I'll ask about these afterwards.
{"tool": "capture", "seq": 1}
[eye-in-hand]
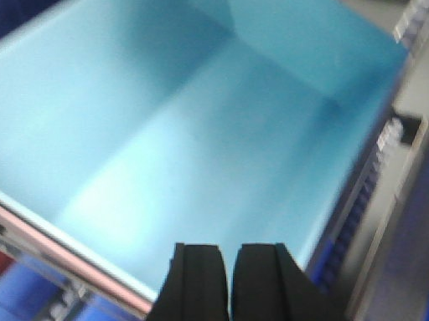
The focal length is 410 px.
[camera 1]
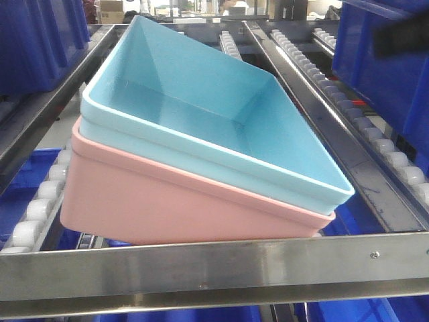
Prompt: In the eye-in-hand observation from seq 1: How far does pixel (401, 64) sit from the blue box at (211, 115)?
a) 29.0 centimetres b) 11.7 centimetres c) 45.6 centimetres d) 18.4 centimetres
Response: d)

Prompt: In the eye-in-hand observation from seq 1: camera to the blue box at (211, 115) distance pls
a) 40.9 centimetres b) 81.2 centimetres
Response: a)

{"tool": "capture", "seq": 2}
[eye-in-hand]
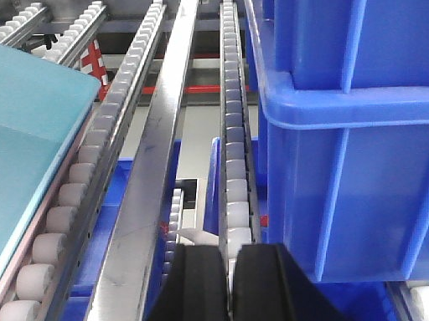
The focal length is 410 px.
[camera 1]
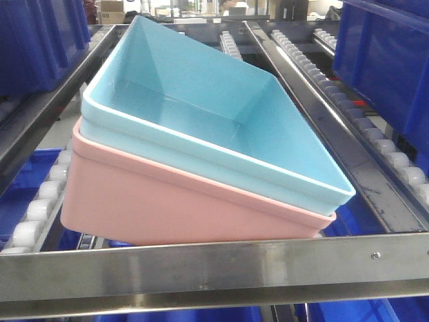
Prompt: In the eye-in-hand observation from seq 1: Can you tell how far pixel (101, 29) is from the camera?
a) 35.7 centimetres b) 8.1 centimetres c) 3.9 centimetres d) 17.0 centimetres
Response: a)

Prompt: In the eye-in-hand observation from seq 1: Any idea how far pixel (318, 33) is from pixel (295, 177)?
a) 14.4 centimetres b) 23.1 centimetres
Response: a)

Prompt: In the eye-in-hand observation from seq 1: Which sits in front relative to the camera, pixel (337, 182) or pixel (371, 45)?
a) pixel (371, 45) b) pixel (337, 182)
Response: b)

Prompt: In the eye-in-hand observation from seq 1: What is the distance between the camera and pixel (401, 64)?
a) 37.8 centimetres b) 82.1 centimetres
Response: a)

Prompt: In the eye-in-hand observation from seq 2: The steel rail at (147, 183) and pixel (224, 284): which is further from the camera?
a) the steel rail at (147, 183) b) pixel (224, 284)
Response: a)

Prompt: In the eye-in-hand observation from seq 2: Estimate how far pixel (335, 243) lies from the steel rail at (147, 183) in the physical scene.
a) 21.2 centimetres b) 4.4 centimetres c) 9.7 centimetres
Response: a)

